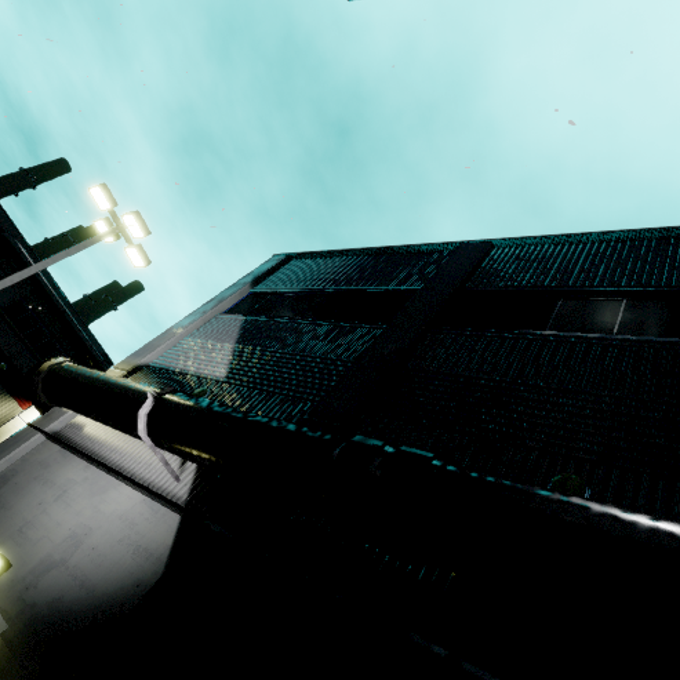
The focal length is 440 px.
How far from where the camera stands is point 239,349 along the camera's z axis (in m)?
12.1

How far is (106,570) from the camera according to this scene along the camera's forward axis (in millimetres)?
6906

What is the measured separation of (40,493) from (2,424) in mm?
29471

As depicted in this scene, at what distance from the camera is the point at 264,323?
13020mm

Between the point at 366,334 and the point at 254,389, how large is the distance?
2.90 metres

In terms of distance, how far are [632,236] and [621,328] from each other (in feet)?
11.7

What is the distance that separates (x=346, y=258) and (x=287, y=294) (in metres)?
2.52

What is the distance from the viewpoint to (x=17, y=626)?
6.54m

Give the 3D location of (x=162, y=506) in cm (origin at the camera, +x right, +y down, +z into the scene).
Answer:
(-310, 291, 773)

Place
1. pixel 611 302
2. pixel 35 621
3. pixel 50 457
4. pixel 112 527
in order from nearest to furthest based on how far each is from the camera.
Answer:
pixel 35 621 → pixel 112 527 → pixel 611 302 → pixel 50 457

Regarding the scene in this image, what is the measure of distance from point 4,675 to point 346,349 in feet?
25.0

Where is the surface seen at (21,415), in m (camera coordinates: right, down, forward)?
(-23.49, 5.60, 33.04)

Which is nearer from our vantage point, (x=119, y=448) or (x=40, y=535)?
(x=40, y=535)

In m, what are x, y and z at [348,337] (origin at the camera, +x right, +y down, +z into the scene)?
(0.20, -0.07, 10.70)

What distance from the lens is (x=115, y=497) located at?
8381mm

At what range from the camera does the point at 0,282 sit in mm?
10847

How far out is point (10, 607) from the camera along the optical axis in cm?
690

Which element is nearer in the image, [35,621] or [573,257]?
[35,621]

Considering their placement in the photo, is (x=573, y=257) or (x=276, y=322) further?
(x=276, y=322)

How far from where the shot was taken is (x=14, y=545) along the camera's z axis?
26.7 ft

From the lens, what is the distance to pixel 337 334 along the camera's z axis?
11.0m

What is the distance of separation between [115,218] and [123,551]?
9.35 metres

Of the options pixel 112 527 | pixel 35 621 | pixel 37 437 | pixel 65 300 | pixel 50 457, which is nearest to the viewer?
pixel 35 621
